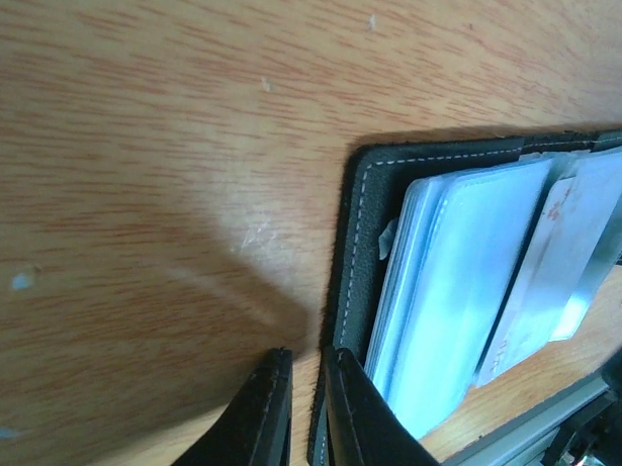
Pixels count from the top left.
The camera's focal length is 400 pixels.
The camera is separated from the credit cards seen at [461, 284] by 0.108 m.
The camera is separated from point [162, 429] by 0.084 m.
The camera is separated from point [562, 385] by 0.291 m.
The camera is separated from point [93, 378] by 0.070 m.
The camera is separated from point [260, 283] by 0.082 m.
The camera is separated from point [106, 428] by 0.076 m.
